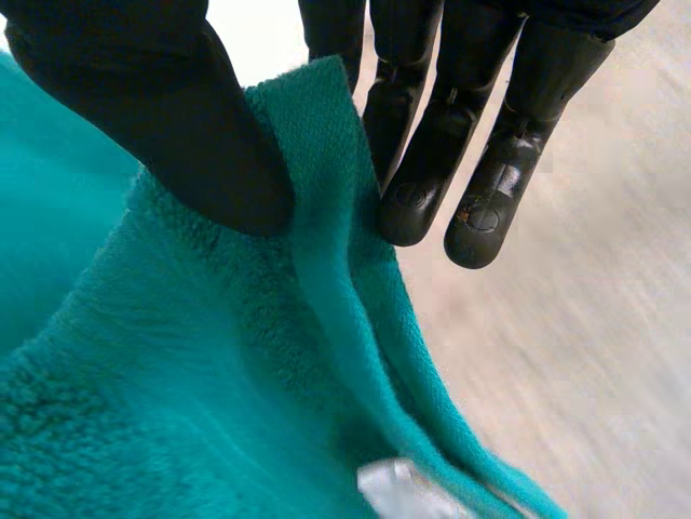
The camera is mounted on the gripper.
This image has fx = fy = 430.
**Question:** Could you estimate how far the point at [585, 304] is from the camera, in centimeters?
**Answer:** Its depth is about 53.7 cm.

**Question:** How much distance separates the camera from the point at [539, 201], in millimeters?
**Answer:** Roughly 599 mm.

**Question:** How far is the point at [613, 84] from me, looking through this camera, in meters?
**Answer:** Maybe 0.589 m.

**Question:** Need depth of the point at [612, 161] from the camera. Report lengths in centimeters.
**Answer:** Looks like 56.4 cm.

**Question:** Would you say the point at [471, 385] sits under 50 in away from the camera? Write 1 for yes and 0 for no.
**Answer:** 1

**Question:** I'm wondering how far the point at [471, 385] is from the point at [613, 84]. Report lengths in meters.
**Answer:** It comes to 0.463 m.

